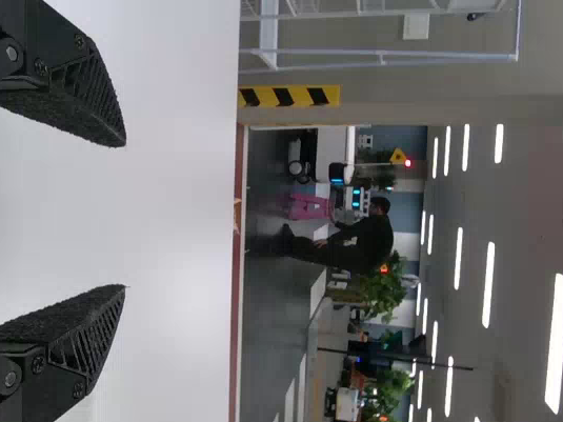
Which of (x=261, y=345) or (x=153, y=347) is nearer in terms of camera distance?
(x=153, y=347)

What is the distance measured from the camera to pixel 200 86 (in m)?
0.517

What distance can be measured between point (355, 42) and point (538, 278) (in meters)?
3.632

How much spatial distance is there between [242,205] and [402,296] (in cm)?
710.9

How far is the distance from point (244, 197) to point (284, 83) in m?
1.245

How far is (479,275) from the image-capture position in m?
6.955

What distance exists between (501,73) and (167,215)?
2.018 metres

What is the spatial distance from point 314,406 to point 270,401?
3.357m

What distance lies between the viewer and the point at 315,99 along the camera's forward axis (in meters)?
2.207

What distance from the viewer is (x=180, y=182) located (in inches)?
18.94

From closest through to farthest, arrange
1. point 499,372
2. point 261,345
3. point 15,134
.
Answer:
1. point 15,134
2. point 261,345
3. point 499,372

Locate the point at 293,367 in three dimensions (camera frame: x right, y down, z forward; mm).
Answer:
(158, 2151, 5638)

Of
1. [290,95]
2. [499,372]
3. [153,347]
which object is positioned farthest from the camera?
[499,372]

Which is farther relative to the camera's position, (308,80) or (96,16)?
(308,80)

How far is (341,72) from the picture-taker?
214.6 cm

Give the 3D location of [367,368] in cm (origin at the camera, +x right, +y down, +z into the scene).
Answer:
(249.6, 457.5, 1192.3)

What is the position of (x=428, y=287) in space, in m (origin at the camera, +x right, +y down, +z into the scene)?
(3.717, 1.943, 10.451)

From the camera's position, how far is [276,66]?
2160mm

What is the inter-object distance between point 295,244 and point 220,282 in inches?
169.30

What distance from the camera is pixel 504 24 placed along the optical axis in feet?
6.405

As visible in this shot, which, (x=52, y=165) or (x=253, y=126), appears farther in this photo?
(x=253, y=126)

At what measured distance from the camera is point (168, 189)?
1.494 ft

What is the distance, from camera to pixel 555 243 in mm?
4022
